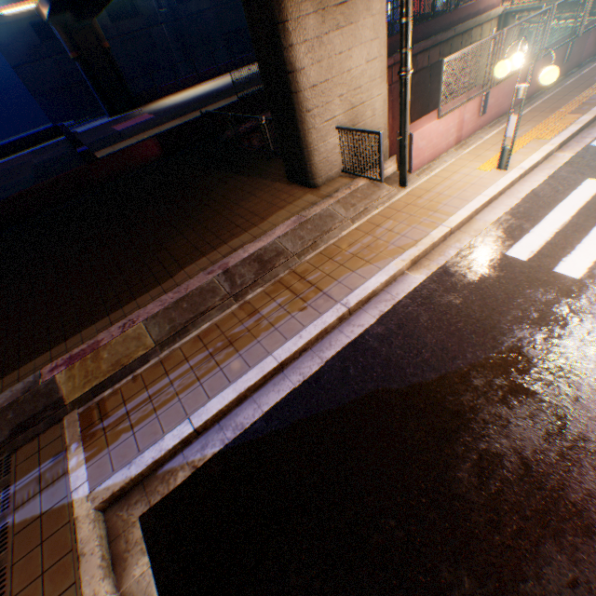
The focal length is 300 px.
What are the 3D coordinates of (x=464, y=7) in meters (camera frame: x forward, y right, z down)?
(20.08, 11.20, -19.54)

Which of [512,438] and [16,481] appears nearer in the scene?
[512,438]

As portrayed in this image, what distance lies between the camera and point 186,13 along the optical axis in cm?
3750

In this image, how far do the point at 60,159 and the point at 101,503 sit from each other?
23.6 metres

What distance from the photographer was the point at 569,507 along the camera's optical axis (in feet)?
9.53

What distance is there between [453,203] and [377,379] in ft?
14.9

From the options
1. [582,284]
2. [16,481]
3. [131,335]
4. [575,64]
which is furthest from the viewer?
[575,64]

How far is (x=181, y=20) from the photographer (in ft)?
125

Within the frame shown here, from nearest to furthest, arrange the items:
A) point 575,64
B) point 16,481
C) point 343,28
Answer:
point 16,481 → point 343,28 → point 575,64

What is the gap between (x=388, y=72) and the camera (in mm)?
18609

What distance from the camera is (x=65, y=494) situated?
393 cm

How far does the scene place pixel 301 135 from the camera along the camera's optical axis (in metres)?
7.22

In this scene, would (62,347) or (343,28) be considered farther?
(343,28)

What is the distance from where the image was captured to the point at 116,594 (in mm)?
3195

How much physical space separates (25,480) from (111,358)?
195 centimetres

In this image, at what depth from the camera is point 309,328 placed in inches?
195

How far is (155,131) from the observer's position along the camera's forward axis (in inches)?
743

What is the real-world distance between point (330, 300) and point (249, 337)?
5.12 feet

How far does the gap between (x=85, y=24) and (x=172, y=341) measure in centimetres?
3174

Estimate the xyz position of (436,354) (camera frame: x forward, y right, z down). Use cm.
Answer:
(435, 202, 82)

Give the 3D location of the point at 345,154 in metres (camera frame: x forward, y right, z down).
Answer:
(8.08, 1.27, -3.90)

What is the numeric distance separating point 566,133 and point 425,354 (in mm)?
7647

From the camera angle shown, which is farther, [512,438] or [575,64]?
[575,64]
